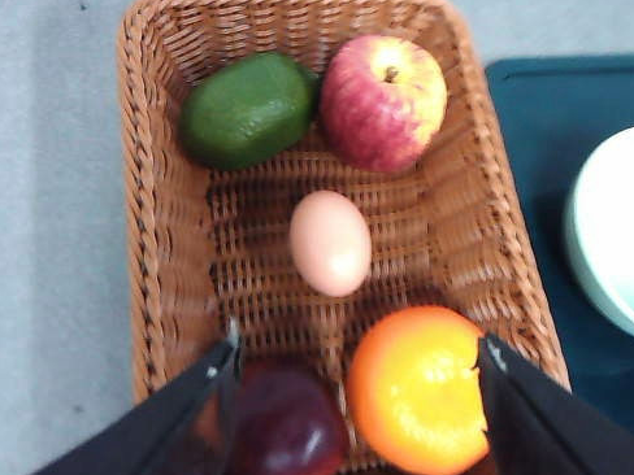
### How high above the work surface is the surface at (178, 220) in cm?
Approx. 4.1 cm

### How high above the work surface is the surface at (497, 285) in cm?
Approx. 5.0 cm

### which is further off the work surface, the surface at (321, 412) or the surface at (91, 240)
The surface at (321, 412)

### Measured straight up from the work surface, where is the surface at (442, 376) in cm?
Approx. 7.2 cm

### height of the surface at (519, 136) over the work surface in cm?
Approx. 0.0 cm

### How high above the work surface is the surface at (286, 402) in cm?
Approx. 7.0 cm

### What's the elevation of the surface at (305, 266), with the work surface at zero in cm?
Approx. 3.7 cm

